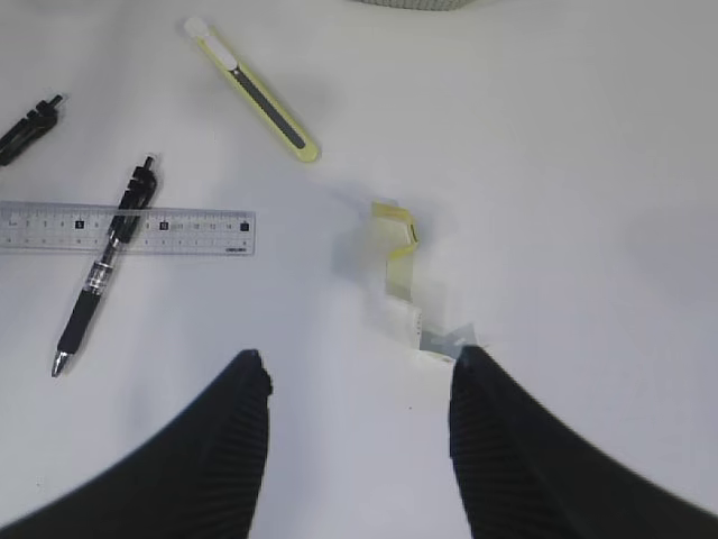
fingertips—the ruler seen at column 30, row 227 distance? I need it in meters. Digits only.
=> 0.302
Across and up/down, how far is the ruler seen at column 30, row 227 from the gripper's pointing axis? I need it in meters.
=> 0.196 left, 0.056 down
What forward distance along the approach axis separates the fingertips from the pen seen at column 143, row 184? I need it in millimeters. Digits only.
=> 245
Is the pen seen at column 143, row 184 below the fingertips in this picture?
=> no
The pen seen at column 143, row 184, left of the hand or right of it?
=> left
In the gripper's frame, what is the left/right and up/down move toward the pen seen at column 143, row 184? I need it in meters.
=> 0.133 left, 0.037 down
